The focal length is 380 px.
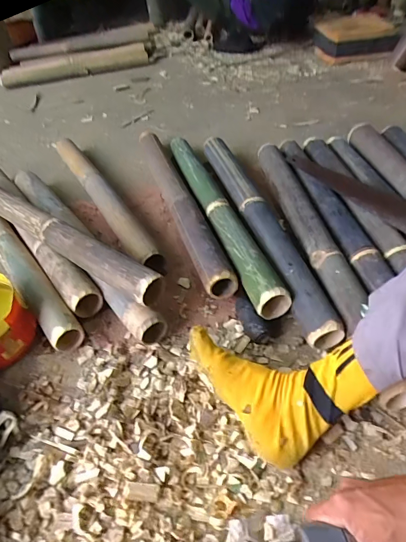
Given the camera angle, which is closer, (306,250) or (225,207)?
(306,250)

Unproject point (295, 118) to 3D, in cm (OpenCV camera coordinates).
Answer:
(28.3, -46.6, 115.8)

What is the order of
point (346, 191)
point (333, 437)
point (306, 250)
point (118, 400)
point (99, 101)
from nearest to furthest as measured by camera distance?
1. point (333, 437)
2. point (118, 400)
3. point (306, 250)
4. point (346, 191)
5. point (99, 101)

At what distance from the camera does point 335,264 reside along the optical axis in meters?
0.632

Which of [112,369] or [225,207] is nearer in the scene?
[112,369]

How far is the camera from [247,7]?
69.33 inches

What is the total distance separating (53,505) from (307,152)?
0.845m

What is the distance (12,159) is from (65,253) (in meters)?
0.695

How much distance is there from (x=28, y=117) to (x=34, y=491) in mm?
1318

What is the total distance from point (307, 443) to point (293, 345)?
16.9 centimetres

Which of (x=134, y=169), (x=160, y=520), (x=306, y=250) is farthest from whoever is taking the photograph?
(x=134, y=169)

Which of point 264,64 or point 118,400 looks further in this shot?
point 264,64

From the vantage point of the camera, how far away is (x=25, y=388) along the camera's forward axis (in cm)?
59.3

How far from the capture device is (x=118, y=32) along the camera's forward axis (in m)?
1.912

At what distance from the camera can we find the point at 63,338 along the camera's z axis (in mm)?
606

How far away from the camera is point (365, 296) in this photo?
0.580 metres

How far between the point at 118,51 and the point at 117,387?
1.656m

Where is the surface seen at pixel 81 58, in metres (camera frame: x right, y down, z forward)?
(-0.555, -0.972, 1.730)

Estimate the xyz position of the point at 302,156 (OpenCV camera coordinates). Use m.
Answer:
(0.234, -0.270, 0.891)

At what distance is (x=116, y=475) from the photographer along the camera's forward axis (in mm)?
478

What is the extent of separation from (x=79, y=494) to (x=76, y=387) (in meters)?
0.160

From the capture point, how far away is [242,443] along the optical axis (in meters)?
0.502

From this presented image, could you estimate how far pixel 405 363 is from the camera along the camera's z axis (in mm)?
439
